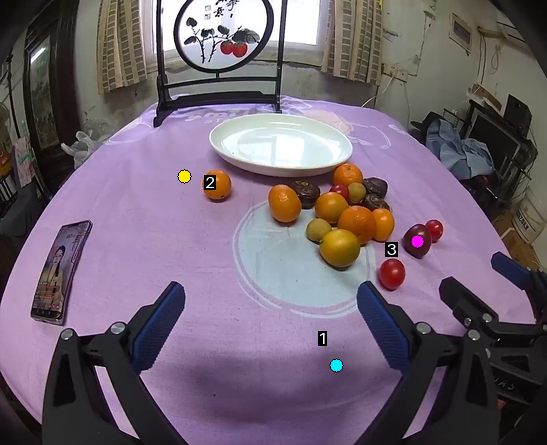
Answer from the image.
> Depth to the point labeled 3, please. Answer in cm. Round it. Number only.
20
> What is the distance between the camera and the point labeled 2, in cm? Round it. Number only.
30
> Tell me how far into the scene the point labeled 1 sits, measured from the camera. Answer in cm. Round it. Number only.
14
